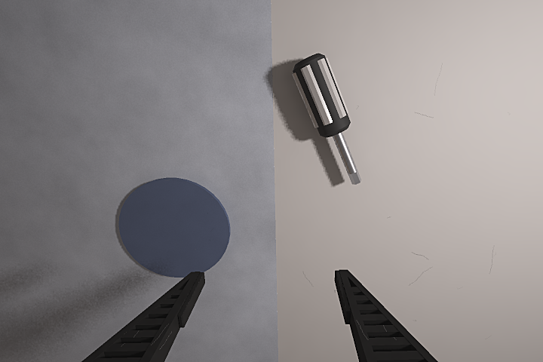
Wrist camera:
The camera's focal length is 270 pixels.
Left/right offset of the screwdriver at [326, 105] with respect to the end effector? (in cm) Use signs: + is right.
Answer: 3.6
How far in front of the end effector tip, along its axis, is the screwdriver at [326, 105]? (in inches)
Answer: 3.3
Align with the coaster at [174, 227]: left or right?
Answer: left
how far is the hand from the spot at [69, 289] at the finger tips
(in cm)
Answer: 23.5
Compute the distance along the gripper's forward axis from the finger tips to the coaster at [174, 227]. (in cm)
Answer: 10.2
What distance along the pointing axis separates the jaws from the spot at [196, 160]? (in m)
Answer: 0.107
